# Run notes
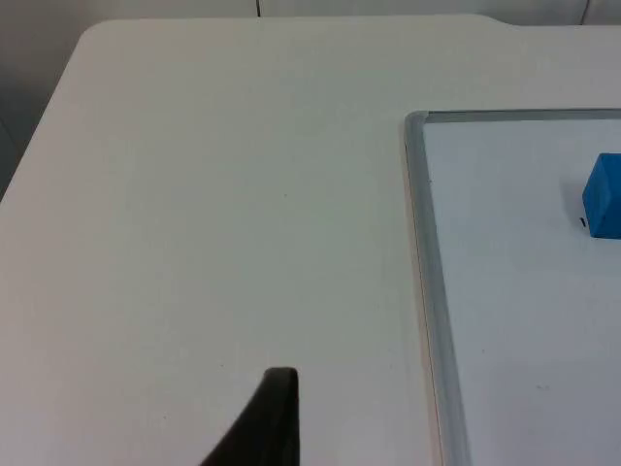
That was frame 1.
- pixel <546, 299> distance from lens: 45 centimeters
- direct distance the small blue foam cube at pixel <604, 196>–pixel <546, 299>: 9 centimeters
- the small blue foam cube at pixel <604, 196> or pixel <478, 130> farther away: pixel <478, 130>
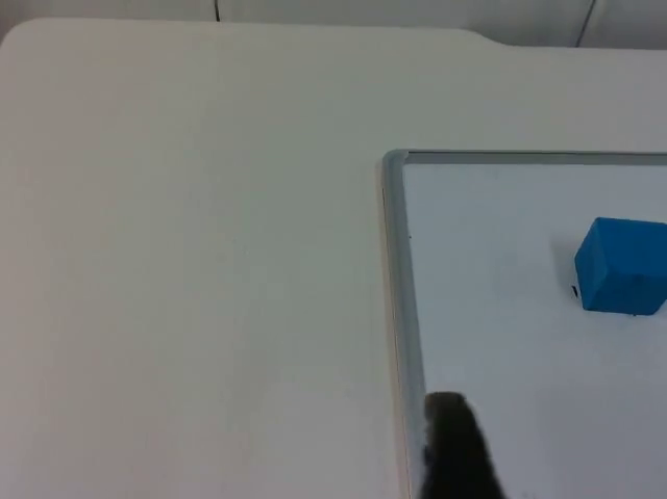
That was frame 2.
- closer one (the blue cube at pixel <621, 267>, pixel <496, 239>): the blue cube at pixel <621, 267>
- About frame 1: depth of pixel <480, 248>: 48 centimeters
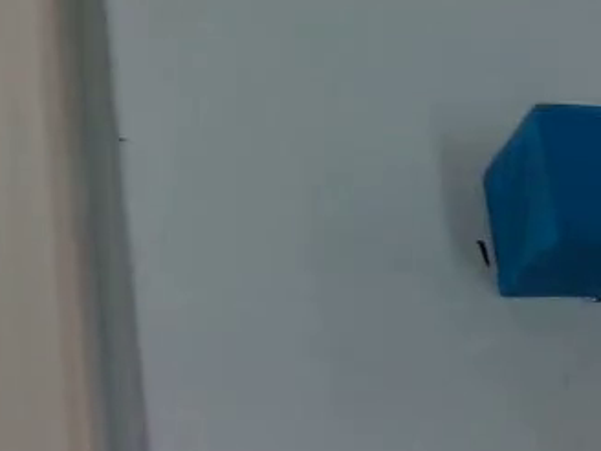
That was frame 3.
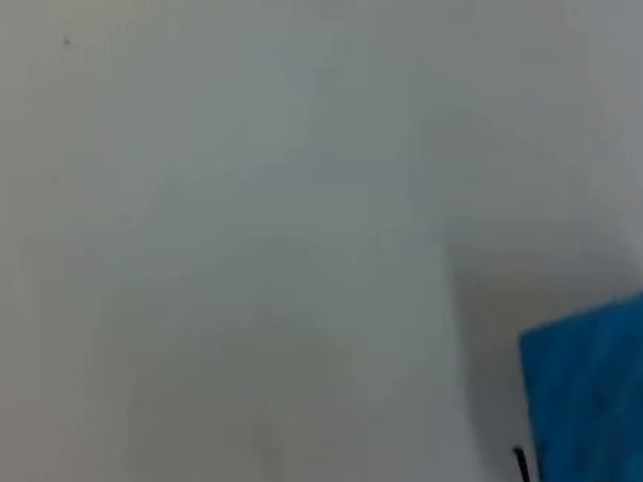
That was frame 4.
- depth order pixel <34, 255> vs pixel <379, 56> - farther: pixel <379, 56>
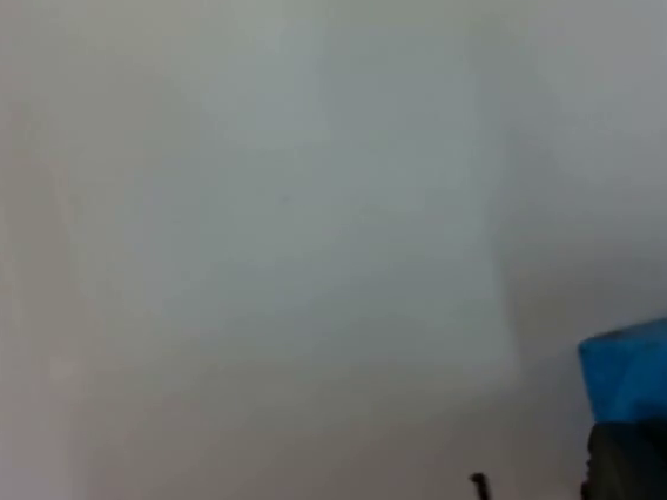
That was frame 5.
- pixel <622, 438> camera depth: 11 centimeters
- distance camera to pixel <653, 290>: 15 centimeters
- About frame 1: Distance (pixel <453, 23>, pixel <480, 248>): 35 centimeters
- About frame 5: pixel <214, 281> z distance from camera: 12 centimeters
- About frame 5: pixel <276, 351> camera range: 12 centimeters
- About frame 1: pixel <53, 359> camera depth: 42 centimeters
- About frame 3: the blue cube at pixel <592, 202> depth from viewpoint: 34 centimeters
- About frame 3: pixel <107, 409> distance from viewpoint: 34 centimeters
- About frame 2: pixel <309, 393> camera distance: 42 centimeters
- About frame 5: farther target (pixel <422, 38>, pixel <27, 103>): pixel <422, 38>
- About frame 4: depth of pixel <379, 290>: 21 centimeters
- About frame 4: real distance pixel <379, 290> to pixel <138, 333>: 6 centimeters
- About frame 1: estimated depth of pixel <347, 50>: 68 centimeters
